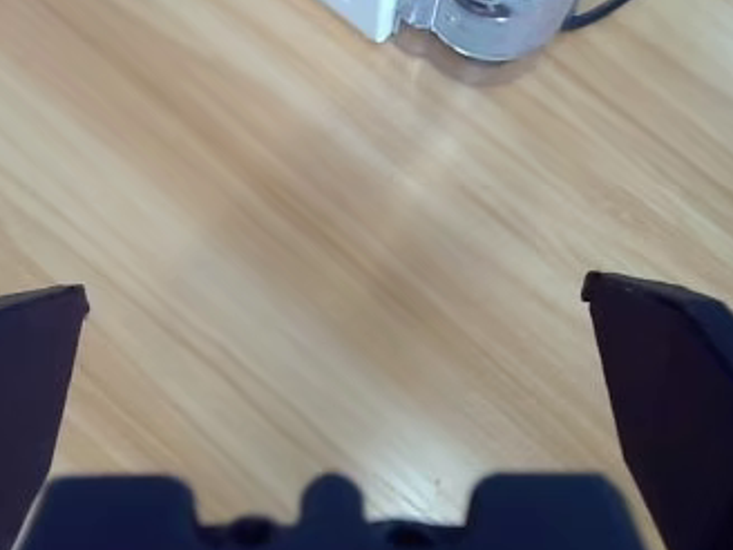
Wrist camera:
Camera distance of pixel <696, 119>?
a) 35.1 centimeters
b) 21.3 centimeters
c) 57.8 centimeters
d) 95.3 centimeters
a
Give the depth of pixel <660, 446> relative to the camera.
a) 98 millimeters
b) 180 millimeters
a
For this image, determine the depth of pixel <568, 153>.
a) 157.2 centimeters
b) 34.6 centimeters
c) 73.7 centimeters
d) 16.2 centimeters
b
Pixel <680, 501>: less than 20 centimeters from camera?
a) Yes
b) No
a
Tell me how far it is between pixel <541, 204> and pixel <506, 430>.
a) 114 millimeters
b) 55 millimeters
a
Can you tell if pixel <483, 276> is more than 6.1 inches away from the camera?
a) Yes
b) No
a
